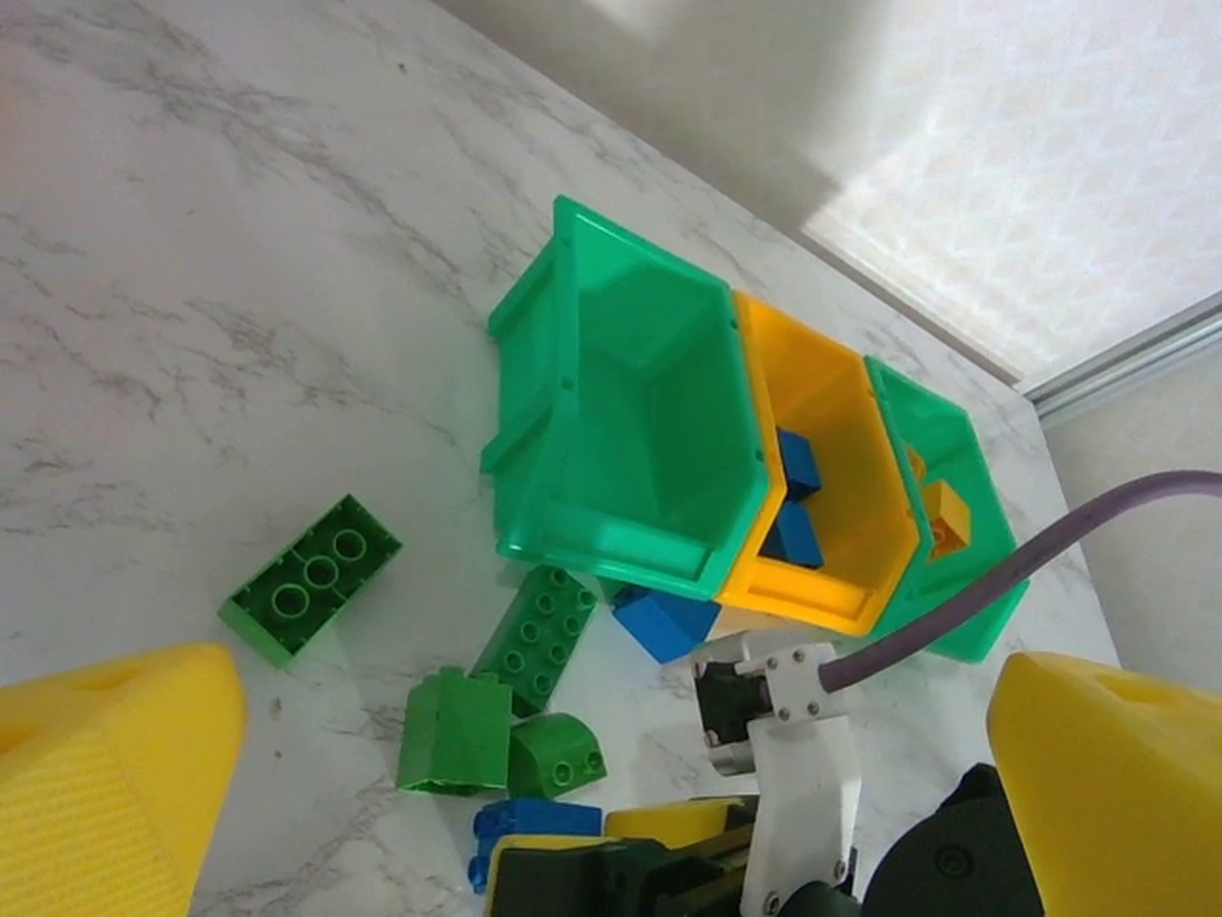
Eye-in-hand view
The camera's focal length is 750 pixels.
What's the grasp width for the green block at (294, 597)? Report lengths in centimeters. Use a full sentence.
The width of the green block at (294, 597) is 3.1 cm.
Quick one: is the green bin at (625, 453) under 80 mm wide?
no
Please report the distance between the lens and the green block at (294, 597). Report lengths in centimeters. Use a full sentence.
From where the picture was taken, the green block at (294, 597) is about 27.8 cm away.
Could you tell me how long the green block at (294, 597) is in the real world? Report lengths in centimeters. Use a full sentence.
The actual length of the green block at (294, 597) is close to 6.5 cm.
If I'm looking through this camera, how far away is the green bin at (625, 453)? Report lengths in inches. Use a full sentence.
The green bin at (625, 453) sits 17.0 in from the camera.
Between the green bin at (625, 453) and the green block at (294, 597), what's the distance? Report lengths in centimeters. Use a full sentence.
The 3D distance between the green bin at (625, 453) and the green block at (294, 597) comes to 20.7 cm.
